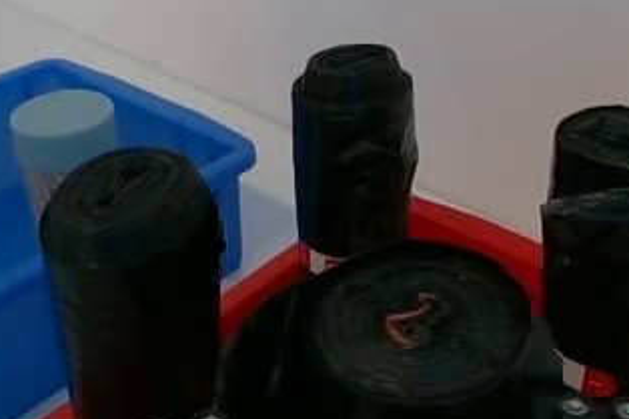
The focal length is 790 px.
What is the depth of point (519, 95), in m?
0.419
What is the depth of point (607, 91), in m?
0.385
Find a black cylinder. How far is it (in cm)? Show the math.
Pixel: (355, 97)
Edges: (293, 157), (415, 148)
Apparent size = √((415 - 293)² + (157 - 148)²) = 122 px
True size ≈ 4.1 cm
Distance = focal length · true size / apparent size = 790 · 4.1 / 122 = 26.5 cm
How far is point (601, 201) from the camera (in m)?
0.203
